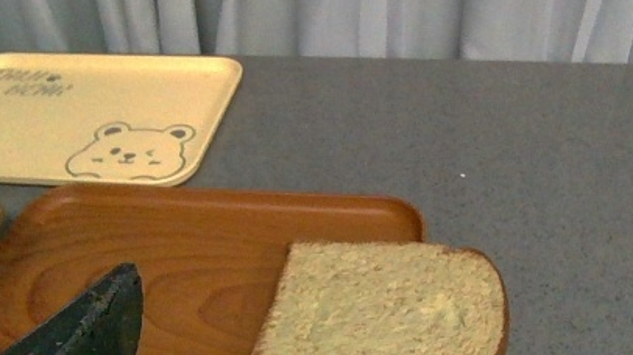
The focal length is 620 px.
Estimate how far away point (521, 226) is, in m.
0.473
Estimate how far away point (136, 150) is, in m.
0.561
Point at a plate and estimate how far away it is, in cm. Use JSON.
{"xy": [208, 246], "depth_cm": 45.4}
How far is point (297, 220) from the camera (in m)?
0.480
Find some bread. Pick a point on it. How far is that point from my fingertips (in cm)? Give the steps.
Where the fingertips would meet: pixel (396, 283), depth ≈ 10.0 cm
Bread: pixel (373, 324), depth ≈ 35.9 cm
Forward = object depth − fingertip depth = 35.9 − 10.0 = 25.9 cm
Right of the fingertips ≈ 0.7 cm
Down from the fingertips ≈ 8.2 cm
Distance = √(forward² + right² + down²) = √(25.9² + 0.7² + 8.2²) = 27.2 cm
